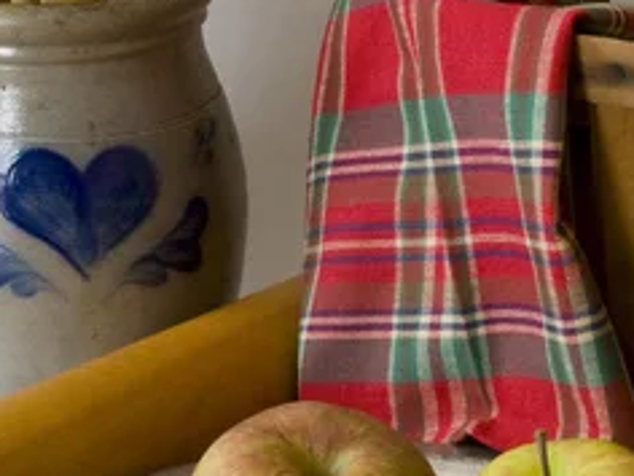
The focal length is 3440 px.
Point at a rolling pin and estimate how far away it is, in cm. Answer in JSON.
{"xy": [25, 463], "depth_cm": 110.3}
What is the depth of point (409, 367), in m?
1.17
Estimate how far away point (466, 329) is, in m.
1.15
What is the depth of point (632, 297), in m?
1.11
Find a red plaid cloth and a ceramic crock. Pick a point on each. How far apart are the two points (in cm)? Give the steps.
Red plaid cloth: pixel (455, 194), depth ≈ 113.7 cm
Ceramic crock: pixel (68, 178), depth ≈ 118.3 cm
Difference across the image ≈ 13.3 cm
Depth difference = 118.3 − 113.7 = 4.6 cm
Distance = √(difference across the image² + depth difference²) = √(13.3² + 4.6²) = 14.1 cm
